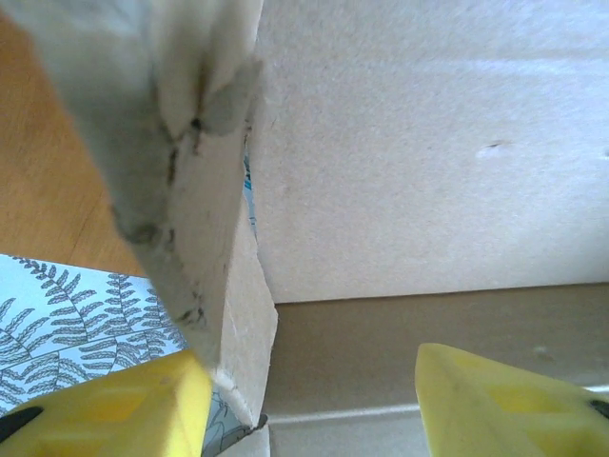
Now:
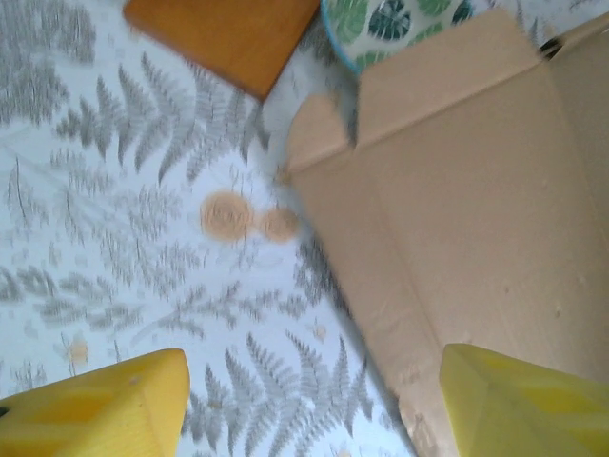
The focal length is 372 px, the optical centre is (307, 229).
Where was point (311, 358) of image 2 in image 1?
out of view
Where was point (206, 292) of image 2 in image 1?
out of view
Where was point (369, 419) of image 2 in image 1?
out of view
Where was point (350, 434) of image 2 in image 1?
out of view
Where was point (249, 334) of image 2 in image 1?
out of view
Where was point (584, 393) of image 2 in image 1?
on the gripper
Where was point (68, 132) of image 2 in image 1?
out of view
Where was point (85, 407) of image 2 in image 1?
on the gripper
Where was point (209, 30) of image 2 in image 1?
[24, 204]
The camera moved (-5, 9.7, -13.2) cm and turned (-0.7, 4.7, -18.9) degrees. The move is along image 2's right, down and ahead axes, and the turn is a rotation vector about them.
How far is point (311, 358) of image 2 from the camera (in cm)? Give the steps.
Match in image 1: out of view, so can't triangulate
Estimated depth ≈ 29.0 cm
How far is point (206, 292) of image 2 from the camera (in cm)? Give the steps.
Match in image 1: out of view, so can't triangulate
Estimated depth ≈ 27.8 cm
